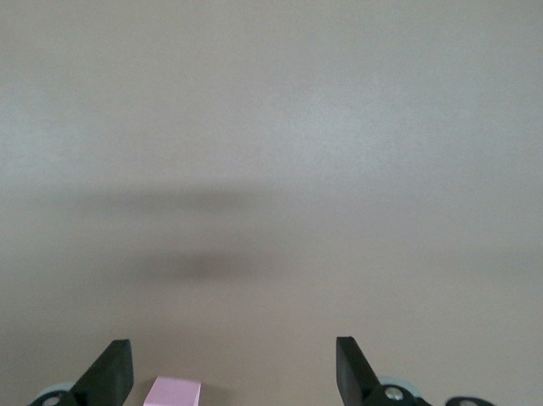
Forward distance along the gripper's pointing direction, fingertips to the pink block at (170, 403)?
259 mm
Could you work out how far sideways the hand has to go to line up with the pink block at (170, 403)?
left: 99 mm
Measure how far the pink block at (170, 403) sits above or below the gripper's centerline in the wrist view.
down: 214 mm
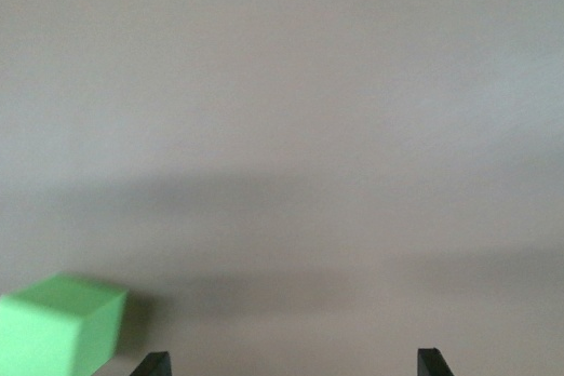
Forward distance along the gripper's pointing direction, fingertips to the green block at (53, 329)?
109 mm
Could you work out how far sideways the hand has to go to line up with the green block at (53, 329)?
left: 167 mm
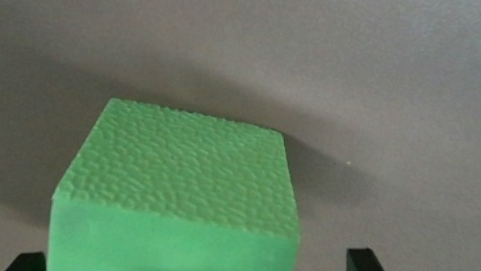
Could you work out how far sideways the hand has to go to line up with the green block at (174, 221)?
left: 3 mm
